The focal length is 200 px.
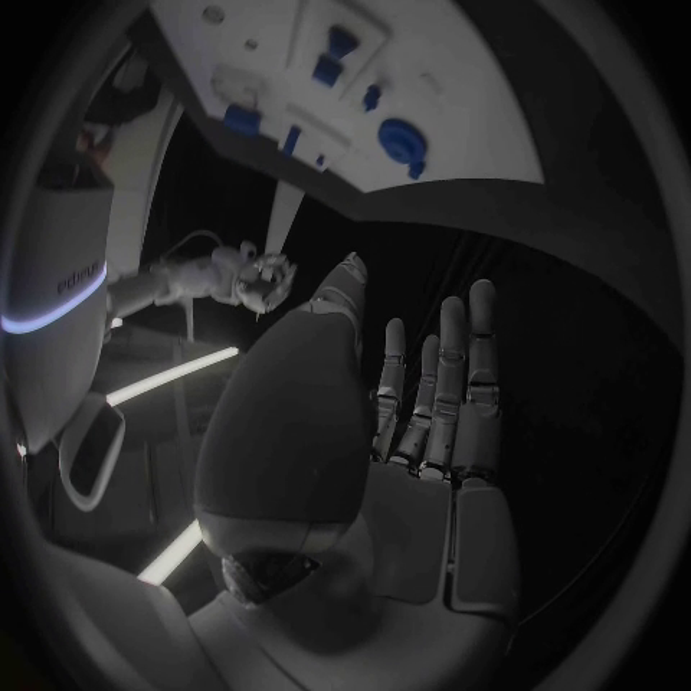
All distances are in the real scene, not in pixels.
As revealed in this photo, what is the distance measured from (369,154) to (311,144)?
101 millimetres

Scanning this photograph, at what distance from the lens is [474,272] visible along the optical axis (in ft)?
2.438

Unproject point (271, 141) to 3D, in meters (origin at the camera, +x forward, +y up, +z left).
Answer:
(0.324, 0.364, 0.173)

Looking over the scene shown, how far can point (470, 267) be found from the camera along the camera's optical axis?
77.3cm

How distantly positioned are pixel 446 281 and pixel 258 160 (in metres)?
0.935

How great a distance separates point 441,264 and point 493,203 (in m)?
0.880

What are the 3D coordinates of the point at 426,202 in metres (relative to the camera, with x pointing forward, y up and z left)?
(0.317, 0.219, -0.148)

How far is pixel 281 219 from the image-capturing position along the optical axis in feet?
4.834

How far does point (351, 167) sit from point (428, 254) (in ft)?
2.508

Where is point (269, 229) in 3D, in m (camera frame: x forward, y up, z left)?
(1.485, 0.799, 0.679)

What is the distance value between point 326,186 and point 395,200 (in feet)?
0.786

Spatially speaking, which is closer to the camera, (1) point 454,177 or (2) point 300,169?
(1) point 454,177

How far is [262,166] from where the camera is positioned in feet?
1.634

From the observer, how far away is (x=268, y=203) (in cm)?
134.7

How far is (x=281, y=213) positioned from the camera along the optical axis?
1448mm

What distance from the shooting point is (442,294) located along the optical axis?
960mm

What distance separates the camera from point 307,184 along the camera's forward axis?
0.560 m

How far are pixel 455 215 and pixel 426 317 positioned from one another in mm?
832

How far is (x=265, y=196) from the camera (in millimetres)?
1300
